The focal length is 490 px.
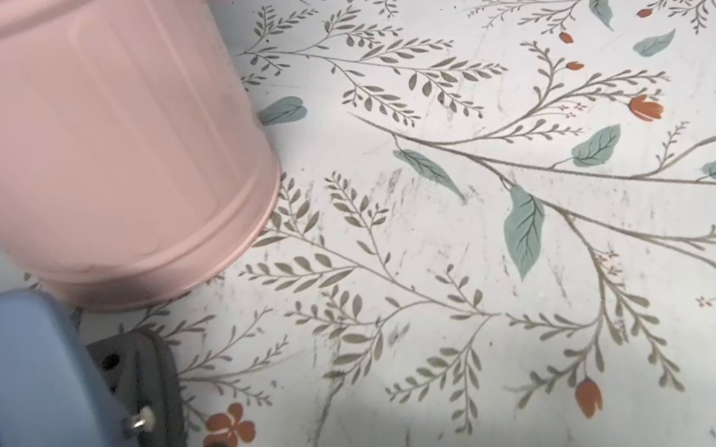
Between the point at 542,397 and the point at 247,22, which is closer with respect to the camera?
the point at 542,397

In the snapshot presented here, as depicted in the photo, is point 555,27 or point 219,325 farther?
point 555,27

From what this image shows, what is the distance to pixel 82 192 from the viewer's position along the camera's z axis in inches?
6.27

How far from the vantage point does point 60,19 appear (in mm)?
127

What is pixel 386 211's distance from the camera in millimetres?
195

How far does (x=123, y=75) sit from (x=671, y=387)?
0.17 meters

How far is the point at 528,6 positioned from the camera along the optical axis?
0.843 feet

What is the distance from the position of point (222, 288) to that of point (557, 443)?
12.3 cm

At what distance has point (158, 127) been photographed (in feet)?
0.51

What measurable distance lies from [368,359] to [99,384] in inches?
2.71

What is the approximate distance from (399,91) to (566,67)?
8.4cm

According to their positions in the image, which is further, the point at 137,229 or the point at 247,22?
the point at 247,22

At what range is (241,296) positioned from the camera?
0.19 m

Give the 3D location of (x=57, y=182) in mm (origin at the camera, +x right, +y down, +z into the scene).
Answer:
(-78, -11, 155)

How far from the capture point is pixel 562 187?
182 millimetres

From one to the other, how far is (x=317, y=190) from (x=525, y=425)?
11.6 centimetres

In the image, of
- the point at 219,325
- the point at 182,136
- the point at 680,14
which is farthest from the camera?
the point at 680,14

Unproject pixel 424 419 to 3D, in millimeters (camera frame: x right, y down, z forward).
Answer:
(21, 54, 147)

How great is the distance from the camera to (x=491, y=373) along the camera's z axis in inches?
5.88

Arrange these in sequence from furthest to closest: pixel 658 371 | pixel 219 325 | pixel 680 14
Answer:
pixel 680 14
pixel 219 325
pixel 658 371

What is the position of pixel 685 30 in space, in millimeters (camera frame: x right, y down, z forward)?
(173, -96, 222)

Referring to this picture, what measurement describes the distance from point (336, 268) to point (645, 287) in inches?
4.29

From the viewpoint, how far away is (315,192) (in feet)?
0.68
